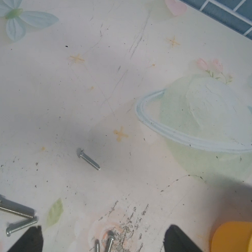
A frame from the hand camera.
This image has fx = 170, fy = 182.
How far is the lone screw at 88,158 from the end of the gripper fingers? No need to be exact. 144 millimeters
